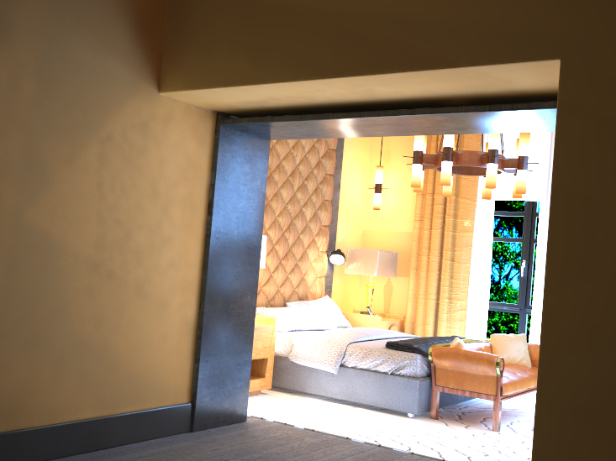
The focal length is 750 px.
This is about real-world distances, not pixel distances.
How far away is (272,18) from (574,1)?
5.51 feet

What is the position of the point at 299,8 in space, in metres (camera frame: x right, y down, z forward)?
(-0.05, -1.23, 4.14)

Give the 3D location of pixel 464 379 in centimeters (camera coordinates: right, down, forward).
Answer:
(127, 121, 603)

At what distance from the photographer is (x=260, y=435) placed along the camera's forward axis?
16.8ft

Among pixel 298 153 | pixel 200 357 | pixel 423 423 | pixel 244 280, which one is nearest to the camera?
pixel 200 357

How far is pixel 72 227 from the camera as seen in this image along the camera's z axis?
4.19 metres

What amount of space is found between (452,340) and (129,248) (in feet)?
11.7

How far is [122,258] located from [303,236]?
3739mm

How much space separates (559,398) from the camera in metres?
3.19

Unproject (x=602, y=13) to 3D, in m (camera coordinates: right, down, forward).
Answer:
(1.27, -0.94, 3.23)

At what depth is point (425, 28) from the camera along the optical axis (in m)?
3.70

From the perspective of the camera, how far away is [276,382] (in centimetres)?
685

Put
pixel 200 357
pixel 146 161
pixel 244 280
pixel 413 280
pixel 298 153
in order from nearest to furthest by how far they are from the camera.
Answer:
pixel 146 161
pixel 200 357
pixel 244 280
pixel 298 153
pixel 413 280

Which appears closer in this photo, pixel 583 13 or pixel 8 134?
pixel 583 13

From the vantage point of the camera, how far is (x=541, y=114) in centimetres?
402

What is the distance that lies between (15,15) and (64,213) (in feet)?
3.50

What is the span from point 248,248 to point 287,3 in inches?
75.2

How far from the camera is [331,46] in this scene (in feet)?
13.1

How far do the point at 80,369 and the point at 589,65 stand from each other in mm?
3127

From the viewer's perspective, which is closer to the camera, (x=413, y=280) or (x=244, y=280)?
(x=244, y=280)

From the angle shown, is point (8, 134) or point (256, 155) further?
point (256, 155)

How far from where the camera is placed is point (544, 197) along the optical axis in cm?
800

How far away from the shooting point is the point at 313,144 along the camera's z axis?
8.19 metres
